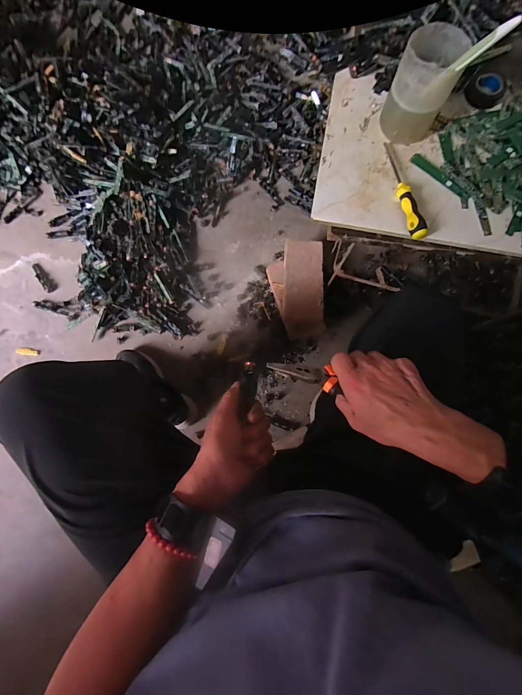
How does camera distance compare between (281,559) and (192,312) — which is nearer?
(281,559)

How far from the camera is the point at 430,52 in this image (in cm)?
38.2

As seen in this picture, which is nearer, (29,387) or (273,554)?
(273,554)

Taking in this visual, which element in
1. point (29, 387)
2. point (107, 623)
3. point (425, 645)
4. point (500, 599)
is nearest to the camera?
point (425, 645)

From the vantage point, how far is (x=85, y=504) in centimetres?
34.3

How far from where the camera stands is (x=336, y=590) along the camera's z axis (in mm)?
252

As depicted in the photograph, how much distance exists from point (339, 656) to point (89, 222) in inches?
39.28

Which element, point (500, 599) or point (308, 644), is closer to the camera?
point (308, 644)

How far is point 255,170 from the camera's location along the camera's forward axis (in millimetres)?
899

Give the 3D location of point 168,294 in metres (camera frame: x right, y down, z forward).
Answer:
(-0.243, -0.141, 0.813)

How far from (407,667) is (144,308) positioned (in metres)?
0.79

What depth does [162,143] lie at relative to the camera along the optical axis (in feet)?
2.75

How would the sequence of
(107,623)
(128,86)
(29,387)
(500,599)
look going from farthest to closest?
(128,86), (500,599), (29,387), (107,623)

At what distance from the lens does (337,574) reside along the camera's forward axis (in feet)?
0.87

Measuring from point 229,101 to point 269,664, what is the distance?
1.16 meters

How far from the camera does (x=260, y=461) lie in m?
0.34

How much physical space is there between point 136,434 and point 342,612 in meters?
0.29

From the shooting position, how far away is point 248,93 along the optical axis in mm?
911

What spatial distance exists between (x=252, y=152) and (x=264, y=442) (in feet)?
2.80

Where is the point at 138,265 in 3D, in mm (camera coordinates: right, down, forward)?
(-335, -224, 842)

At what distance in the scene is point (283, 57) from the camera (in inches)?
37.44

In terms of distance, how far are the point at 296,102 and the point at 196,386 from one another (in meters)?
0.87

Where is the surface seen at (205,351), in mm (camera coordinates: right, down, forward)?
(-149, 10, 826)
